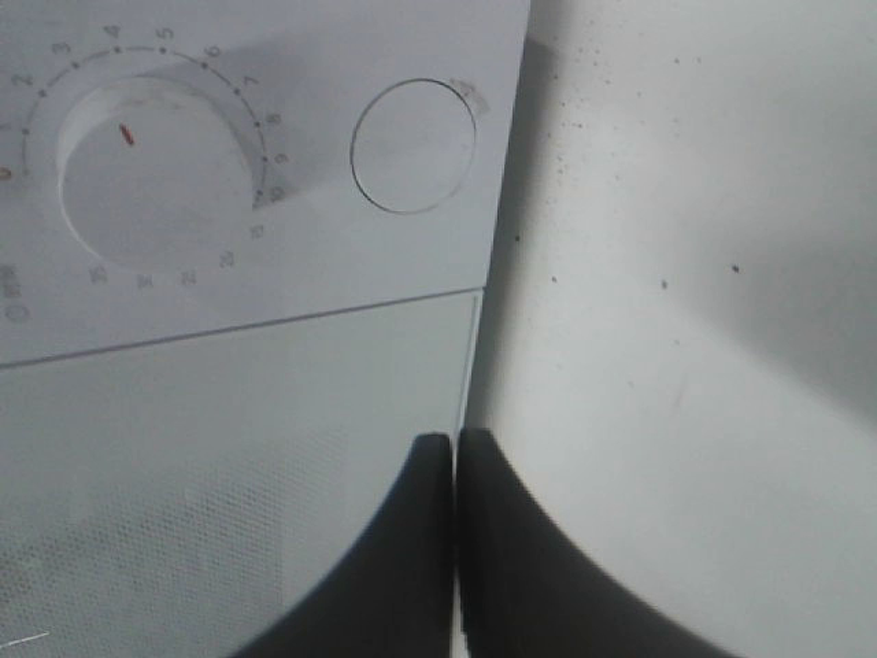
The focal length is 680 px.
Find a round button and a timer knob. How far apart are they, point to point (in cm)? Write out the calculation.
Round button: pixel (414, 145), depth ≈ 17.1 cm
Timer knob: pixel (158, 172), depth ≈ 13.4 cm
Offset in the image plane ≈ 5.0 cm
Depth offset = 17.1 - 13.4 = 3.7 cm
Total distance = √(offset in the image plane² + depth offset²) = √(5.0² + 3.7²) = 6.2 cm
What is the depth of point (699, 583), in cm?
15.4
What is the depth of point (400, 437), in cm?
22.6
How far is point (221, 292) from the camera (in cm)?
17.0
